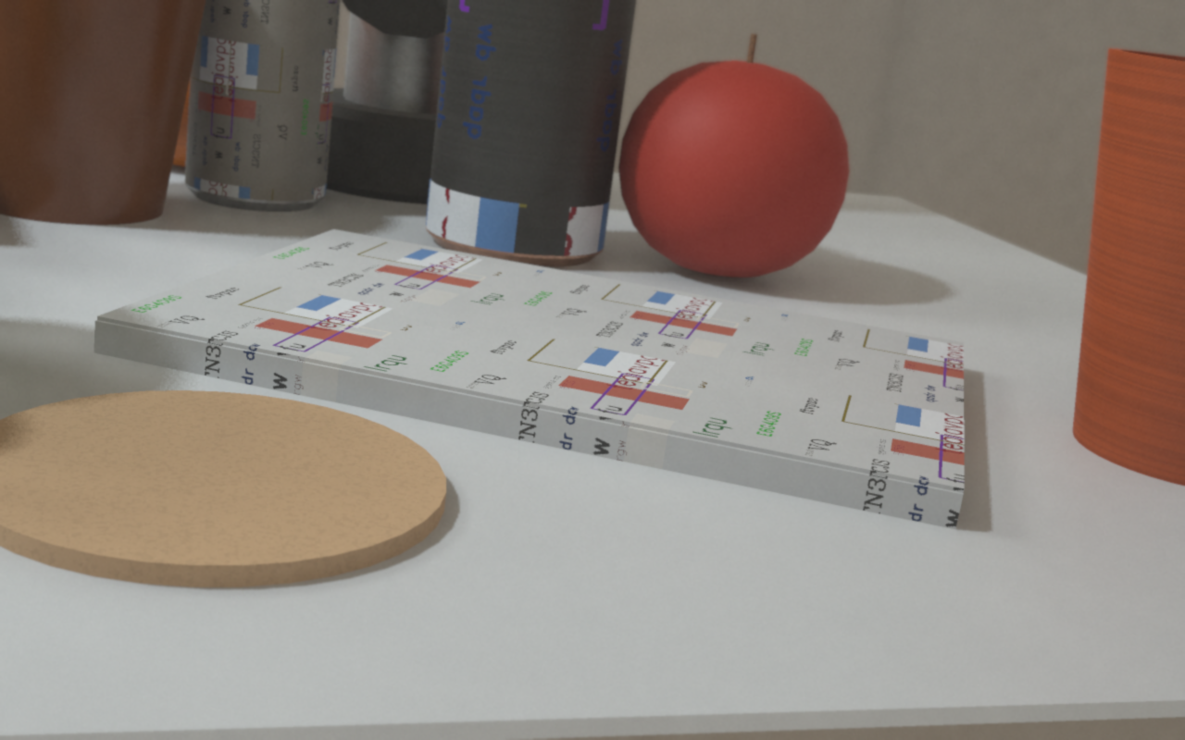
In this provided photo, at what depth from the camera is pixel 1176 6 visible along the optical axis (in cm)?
368.0

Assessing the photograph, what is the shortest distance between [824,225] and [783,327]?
0.313ft

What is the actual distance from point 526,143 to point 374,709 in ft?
1.023

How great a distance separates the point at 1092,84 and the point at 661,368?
12.499 feet

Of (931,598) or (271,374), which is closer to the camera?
(931,598)

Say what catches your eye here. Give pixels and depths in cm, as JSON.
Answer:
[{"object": "book", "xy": [579, 367], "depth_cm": 36.5}]

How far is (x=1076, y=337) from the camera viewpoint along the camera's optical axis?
0.517 m

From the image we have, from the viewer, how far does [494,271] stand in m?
0.457

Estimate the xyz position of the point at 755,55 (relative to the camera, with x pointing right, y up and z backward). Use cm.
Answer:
(44.4, 85.7, -396.2)

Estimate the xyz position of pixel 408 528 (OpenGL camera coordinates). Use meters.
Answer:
(-0.034, -0.029, -0.267)

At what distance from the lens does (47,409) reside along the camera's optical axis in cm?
30.2

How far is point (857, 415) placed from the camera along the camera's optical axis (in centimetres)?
35.6

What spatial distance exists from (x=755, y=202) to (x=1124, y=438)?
16.6 cm

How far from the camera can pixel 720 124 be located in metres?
0.496

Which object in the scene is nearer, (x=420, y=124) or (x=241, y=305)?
(x=241, y=305)

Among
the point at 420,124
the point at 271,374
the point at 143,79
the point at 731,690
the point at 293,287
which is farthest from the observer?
the point at 420,124

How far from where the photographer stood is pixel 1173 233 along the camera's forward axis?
350mm

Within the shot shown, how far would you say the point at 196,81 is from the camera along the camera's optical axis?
0.537 meters
